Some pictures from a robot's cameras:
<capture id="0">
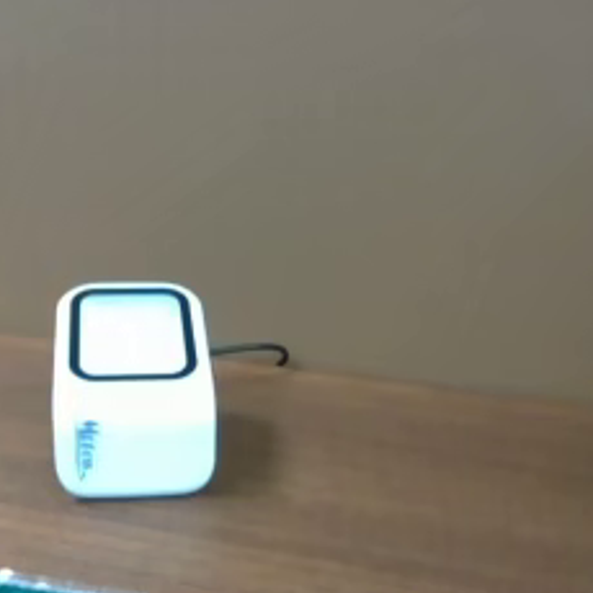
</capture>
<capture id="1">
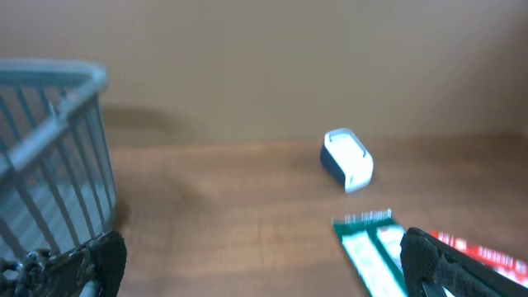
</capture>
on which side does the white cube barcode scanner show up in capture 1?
right
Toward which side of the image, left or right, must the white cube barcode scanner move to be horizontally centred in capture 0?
right
